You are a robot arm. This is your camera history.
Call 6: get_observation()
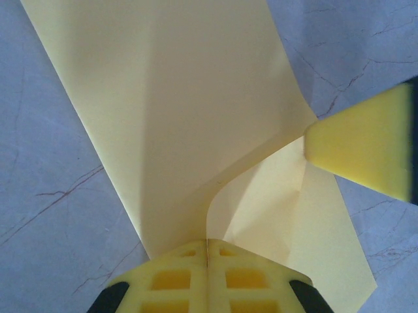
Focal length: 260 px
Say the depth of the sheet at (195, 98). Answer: about 9.9cm
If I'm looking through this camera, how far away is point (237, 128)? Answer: about 10.5cm
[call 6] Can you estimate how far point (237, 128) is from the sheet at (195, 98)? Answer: about 2.1cm
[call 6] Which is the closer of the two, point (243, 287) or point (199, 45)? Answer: point (243, 287)
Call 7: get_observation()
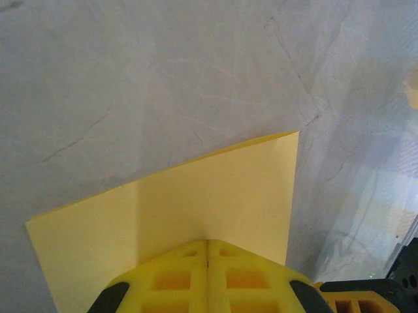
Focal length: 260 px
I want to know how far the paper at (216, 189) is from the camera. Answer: about 8.8cm
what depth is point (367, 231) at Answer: about 24.4cm
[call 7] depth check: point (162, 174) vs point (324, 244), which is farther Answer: point (324, 244)
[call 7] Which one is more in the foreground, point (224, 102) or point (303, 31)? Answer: point (224, 102)
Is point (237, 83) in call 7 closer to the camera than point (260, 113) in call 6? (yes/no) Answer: yes
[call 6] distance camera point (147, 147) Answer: about 9.0cm
